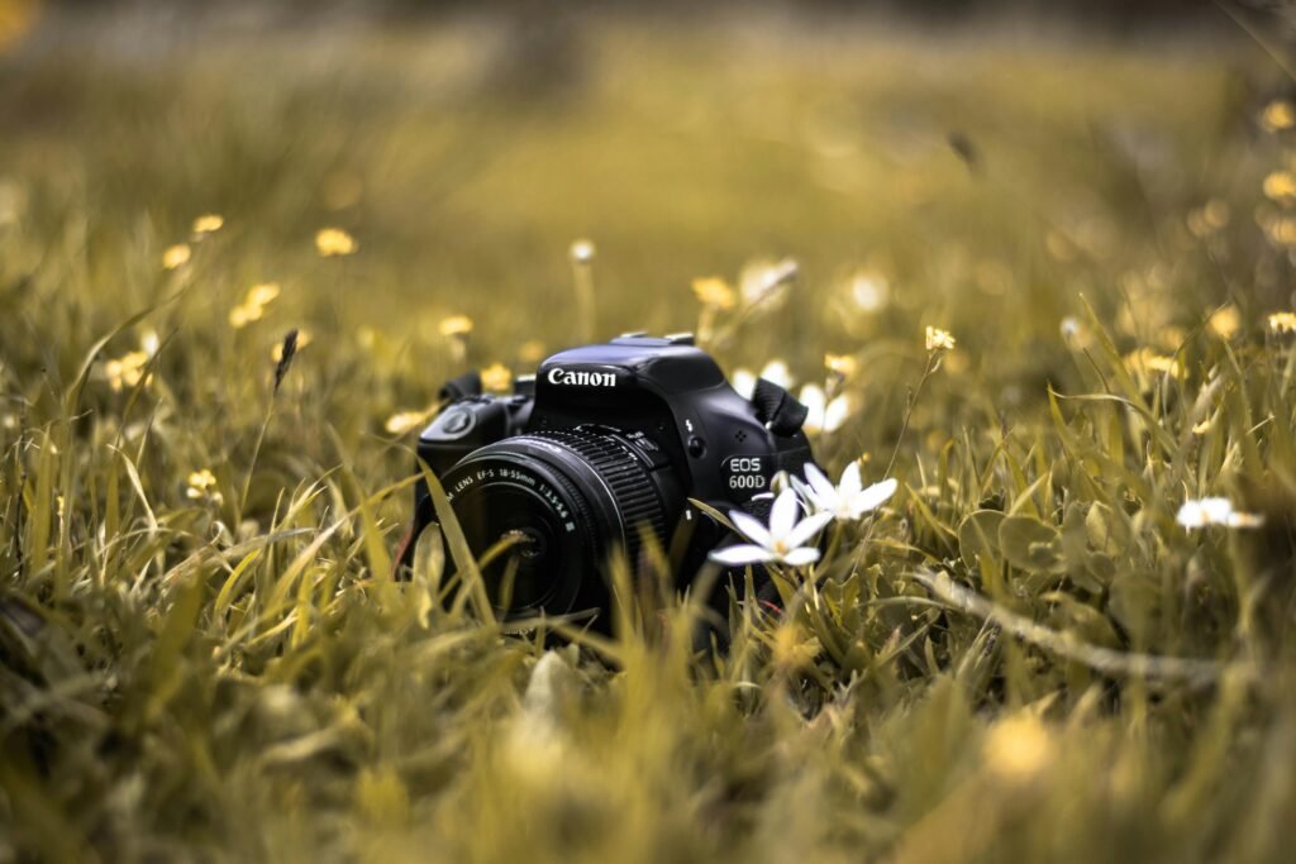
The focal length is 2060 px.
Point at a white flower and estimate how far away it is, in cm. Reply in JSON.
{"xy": [775, 535], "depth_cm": 60.6}
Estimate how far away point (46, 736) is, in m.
0.557
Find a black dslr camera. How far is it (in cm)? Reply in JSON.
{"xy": [603, 466], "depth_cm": 66.3}
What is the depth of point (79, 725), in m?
0.551
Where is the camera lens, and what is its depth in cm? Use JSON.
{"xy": [553, 515], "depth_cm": 65.2}
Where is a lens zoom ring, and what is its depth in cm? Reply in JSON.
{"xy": [618, 481], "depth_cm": 66.1}
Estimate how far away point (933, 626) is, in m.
0.638
